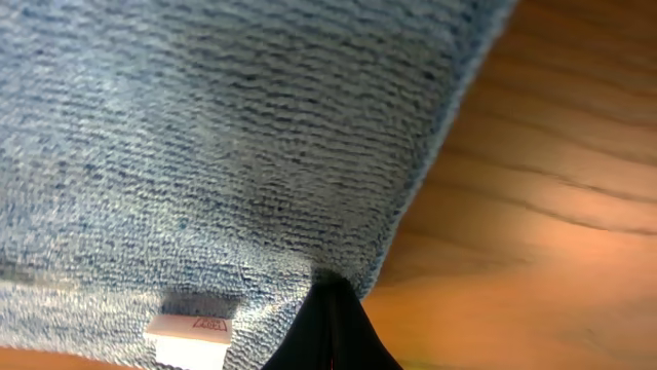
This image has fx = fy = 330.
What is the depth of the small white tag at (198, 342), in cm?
9.3
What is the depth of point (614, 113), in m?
0.066
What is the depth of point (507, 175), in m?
0.074
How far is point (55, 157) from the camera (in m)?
0.066
